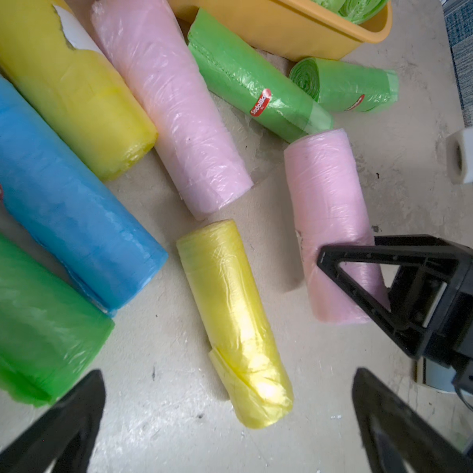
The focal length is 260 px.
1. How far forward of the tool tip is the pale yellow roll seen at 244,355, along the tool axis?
Approximately 56 mm.
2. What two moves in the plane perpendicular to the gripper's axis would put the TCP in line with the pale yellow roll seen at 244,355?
Right 9 mm; down 58 mm.
